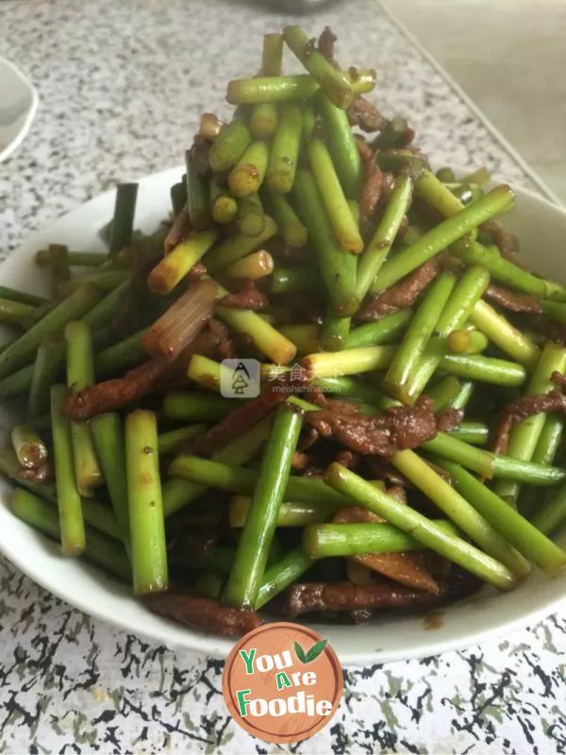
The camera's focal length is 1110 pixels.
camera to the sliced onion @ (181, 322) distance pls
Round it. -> 33 cm
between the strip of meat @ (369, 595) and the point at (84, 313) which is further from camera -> The point at (84, 313)
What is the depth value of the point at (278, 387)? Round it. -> 33 cm
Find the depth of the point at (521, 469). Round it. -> 34 cm
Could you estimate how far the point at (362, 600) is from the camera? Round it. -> 32 cm
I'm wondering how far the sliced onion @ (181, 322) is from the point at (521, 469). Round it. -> 11 cm
